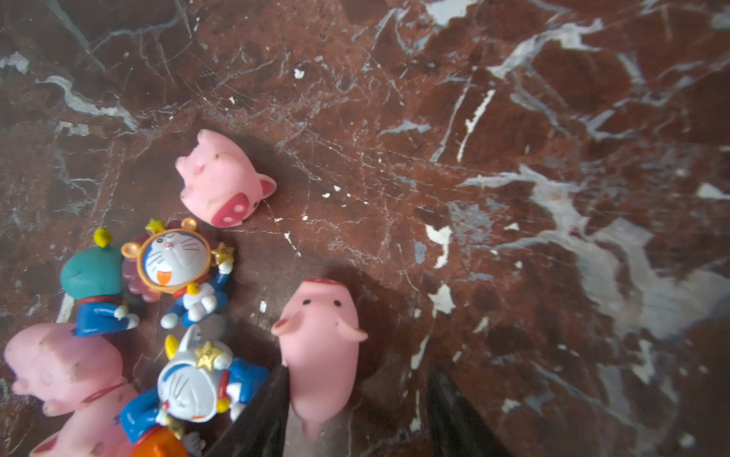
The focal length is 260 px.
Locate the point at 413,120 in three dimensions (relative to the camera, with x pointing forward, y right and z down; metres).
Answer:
(0.117, 0.027, -0.047)

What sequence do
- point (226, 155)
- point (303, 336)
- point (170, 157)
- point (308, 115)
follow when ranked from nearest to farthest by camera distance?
1. point (303, 336)
2. point (226, 155)
3. point (308, 115)
4. point (170, 157)

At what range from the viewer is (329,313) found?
9.2cm

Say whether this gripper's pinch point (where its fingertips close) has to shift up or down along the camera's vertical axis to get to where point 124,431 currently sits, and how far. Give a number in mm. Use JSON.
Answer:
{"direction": "down", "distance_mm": 35}

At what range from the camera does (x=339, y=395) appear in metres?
0.091

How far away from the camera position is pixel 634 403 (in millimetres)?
85

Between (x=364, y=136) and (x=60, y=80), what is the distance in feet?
0.807

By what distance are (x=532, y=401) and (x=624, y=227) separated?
0.067 m

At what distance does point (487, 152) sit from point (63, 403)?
0.222 m

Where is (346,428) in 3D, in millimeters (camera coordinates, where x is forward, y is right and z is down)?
(108, -4, 78)

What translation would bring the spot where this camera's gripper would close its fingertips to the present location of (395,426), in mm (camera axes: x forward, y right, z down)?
(9, 17, 23)

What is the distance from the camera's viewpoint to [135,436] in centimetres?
10.9

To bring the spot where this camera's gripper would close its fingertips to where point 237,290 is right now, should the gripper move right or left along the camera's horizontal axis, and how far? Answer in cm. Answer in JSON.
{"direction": "left", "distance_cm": 5.9}

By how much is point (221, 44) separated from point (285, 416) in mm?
186

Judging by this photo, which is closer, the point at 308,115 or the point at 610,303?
the point at 610,303

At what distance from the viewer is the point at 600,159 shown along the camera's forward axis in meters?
0.096

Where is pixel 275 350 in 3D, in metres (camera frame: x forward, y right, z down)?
(0.120, -0.038, 0.053)

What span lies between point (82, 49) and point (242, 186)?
0.682 feet

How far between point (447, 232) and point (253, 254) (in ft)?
0.306

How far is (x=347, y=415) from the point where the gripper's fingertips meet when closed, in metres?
0.027

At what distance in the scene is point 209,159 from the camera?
0.367 feet

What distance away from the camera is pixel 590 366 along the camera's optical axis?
3.52 inches

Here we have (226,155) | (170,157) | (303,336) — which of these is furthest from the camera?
(170,157)

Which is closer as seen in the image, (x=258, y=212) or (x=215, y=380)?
(x=215, y=380)

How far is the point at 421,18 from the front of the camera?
0.123 metres

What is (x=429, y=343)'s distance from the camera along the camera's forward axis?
10.4 centimetres

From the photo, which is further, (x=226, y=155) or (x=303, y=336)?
(x=226, y=155)
